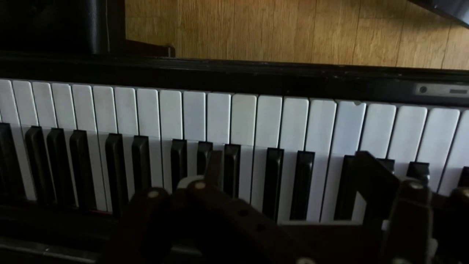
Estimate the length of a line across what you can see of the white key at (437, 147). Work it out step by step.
Actual size ≈ 2.3 cm
Opposite edges: (420, 143), (448, 151)
Size in the image = √((448 − 420)² + (151 − 143)²) = 29 px
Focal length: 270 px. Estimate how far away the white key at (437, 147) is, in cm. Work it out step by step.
Depth = focal length × actual size ÷ size in the image = 270 × 2.3 ÷ 29 = 21.4 cm
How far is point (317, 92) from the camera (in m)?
0.247
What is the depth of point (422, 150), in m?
0.229
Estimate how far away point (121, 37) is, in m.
0.640
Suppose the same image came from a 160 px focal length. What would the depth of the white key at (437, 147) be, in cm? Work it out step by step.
Depth = focal length × actual size ÷ size in the image = 160 × 2.3 ÷ 29 = 12.7 cm
